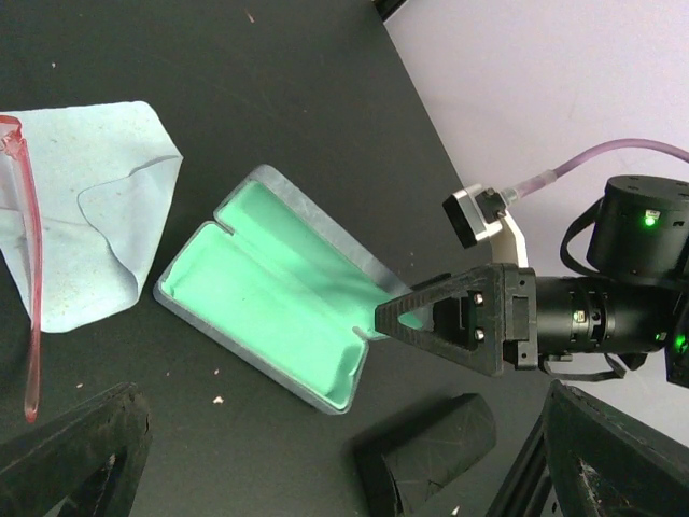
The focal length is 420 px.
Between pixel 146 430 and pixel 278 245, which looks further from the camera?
pixel 278 245

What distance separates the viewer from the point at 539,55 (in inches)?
22.83

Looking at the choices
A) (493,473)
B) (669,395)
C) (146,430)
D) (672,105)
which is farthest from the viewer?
(669,395)

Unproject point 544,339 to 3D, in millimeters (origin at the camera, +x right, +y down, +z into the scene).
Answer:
(133, 53, 283)

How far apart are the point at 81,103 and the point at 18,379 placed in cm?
18.0

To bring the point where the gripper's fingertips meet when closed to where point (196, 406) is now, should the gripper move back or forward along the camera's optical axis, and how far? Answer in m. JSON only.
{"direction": "forward", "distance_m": 0.164}

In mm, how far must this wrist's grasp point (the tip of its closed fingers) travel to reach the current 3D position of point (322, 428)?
240

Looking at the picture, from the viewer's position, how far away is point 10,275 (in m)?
0.219

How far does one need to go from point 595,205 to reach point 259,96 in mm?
305

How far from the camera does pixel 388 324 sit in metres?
0.259

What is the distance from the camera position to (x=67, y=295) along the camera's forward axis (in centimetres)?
23.1

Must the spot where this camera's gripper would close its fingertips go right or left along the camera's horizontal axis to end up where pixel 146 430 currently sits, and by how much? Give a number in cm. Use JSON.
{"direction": "left", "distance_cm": 4.6}

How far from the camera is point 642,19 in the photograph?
508 mm

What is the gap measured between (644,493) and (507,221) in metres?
0.255

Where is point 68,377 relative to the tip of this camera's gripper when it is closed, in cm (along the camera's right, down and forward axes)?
(-14.7, 2.8, 12.4)

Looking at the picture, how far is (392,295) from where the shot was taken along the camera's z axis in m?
0.302

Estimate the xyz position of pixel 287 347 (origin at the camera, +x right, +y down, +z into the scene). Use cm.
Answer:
(-4.4, 6.5, 32.0)

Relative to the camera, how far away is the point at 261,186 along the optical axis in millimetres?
262

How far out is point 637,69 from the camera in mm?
520

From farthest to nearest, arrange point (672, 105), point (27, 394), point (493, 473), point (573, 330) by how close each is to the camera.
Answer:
point (672, 105) → point (493, 473) → point (573, 330) → point (27, 394)

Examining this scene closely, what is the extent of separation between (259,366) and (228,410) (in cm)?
3.5

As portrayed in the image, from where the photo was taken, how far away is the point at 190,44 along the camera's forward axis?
1.203ft

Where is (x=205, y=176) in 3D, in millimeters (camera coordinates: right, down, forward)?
(-109, -66, 327)

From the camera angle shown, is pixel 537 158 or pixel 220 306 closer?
pixel 220 306

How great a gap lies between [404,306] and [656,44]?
1.669ft

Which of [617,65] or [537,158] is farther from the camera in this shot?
[537,158]

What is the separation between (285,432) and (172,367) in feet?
0.300
